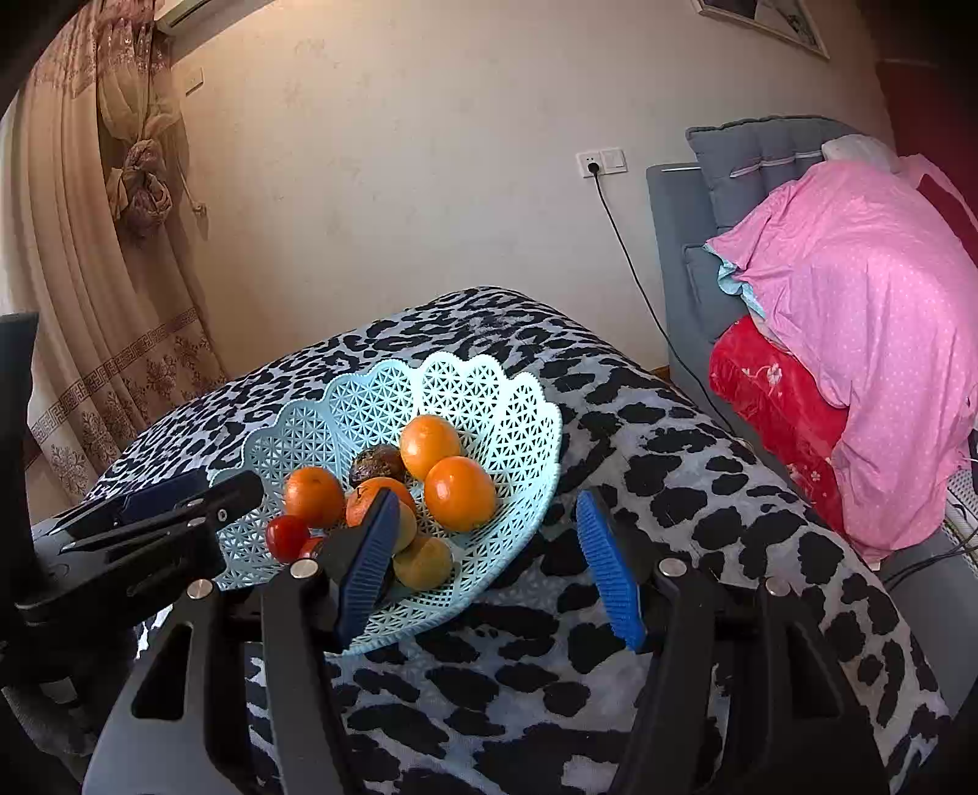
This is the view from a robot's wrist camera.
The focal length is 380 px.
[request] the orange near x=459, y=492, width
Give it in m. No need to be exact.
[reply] I'd estimate 0.04 m.
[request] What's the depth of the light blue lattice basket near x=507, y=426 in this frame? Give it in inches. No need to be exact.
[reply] Around 9 in.
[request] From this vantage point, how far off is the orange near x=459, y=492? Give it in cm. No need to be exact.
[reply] 18 cm.
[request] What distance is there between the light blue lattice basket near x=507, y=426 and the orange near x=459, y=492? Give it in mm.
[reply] The distance is about 58 mm.
